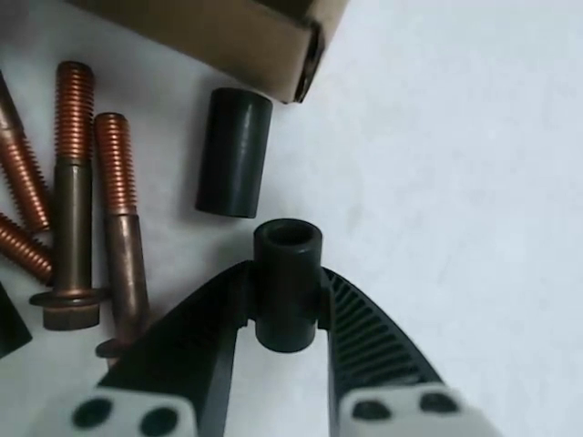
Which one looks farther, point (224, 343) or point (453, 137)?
point (453, 137)

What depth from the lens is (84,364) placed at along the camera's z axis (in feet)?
0.427

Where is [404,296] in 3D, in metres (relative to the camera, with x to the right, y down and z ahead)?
(0.038, 0.028, 0.136)

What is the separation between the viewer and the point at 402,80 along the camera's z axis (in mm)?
131

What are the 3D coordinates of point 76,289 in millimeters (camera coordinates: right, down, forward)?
(-60, 21, 116)

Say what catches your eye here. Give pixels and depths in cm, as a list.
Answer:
- black sleeve (289,256): 10.7 cm

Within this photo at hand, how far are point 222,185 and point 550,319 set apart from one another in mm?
118

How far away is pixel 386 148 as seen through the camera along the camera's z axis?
13.2cm

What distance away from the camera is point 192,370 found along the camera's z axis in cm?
8.4

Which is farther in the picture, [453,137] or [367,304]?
[453,137]

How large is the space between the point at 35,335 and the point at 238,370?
64 mm

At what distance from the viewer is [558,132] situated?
13.5cm

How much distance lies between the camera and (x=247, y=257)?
0.434 ft

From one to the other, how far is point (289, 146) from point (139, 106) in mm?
47

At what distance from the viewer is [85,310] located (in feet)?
0.379

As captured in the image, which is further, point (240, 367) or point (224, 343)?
point (240, 367)

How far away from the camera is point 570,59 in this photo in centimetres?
13.4

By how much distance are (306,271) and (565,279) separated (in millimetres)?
93
